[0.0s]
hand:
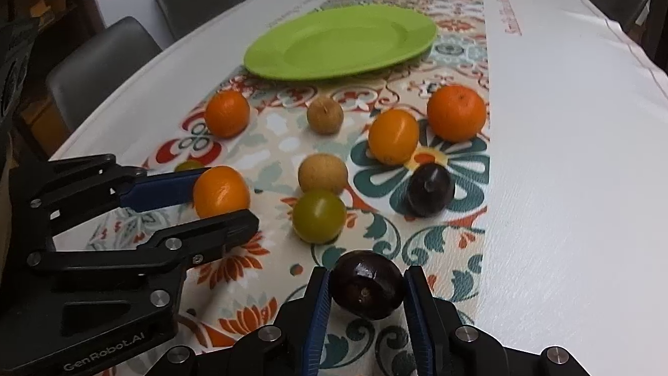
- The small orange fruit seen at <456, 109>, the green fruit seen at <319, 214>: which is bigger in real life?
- The small orange fruit
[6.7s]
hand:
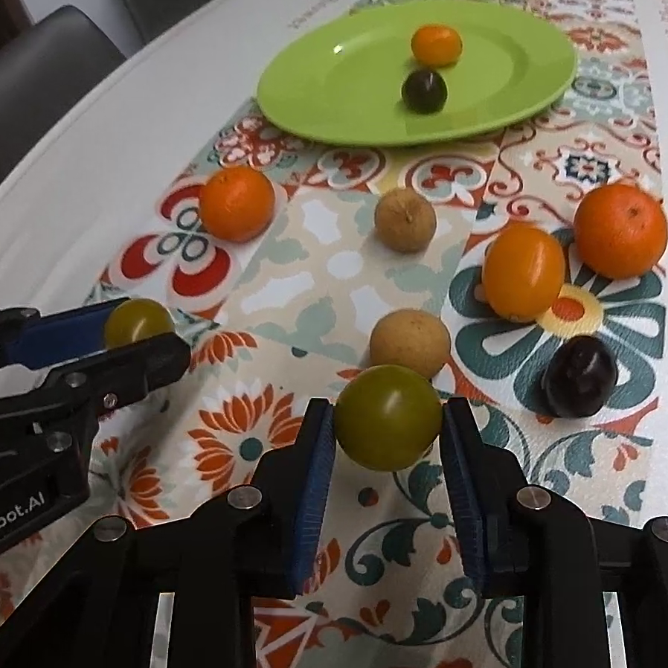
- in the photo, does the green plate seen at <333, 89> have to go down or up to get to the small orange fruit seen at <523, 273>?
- Down
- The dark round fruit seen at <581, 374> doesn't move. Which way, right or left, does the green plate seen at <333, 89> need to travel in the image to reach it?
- Right
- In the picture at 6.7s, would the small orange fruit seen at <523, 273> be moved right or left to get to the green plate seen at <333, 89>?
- Left
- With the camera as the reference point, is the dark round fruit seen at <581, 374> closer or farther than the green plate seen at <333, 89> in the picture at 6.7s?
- Closer
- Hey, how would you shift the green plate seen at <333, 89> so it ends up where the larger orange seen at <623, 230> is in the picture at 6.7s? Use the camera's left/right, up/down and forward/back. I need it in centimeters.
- 13 cm to the right, 12 cm down, 14 cm back
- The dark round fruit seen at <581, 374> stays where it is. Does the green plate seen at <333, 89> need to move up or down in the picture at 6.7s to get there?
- Down
